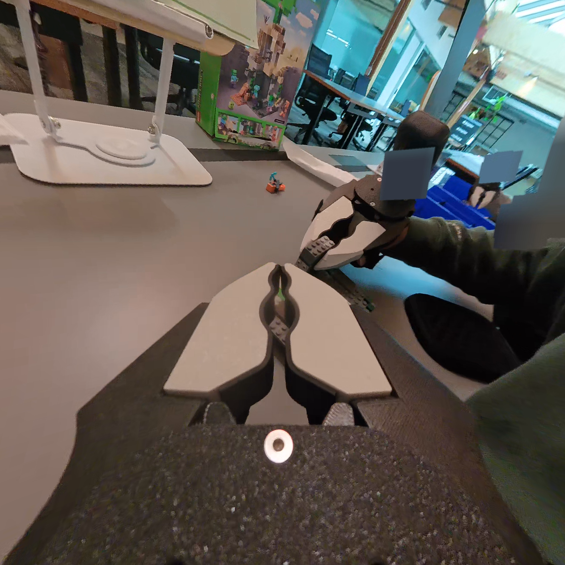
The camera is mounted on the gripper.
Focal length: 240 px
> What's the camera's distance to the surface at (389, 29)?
about 4.04 metres
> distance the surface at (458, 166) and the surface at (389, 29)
about 3.98 metres
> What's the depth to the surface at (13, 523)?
about 0.11 metres
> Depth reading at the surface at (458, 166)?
about 1.95 metres
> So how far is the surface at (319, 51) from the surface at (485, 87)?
about 4.37 metres
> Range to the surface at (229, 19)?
about 0.33 metres
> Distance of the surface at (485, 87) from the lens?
about 4.94 metres
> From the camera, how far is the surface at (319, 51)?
about 3.02 metres
